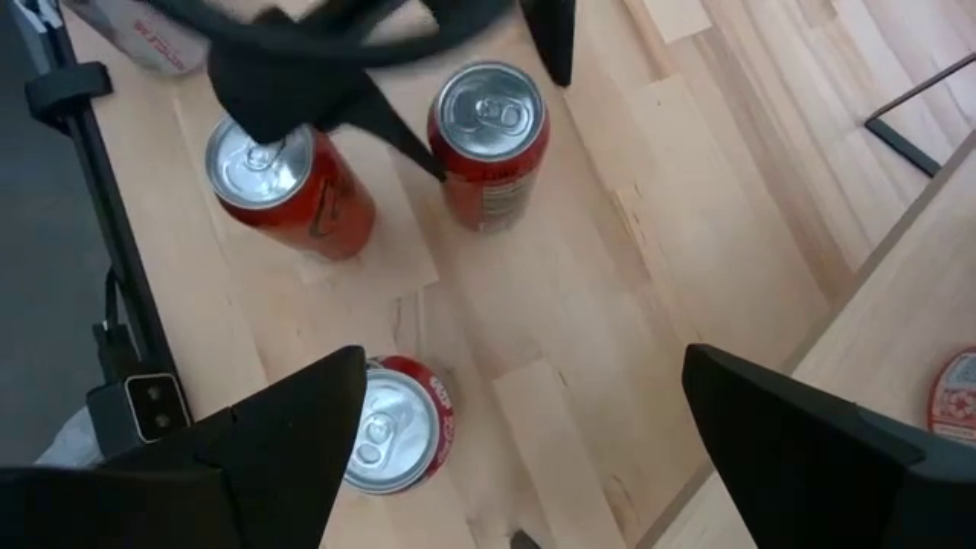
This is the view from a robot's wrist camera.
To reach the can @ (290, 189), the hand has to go left.
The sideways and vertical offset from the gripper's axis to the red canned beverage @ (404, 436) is 4.6 centimetres to the left and 8.8 centimetres down.
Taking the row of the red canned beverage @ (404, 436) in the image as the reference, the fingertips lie above it.
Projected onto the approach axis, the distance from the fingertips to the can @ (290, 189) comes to 14.3 centimetres.
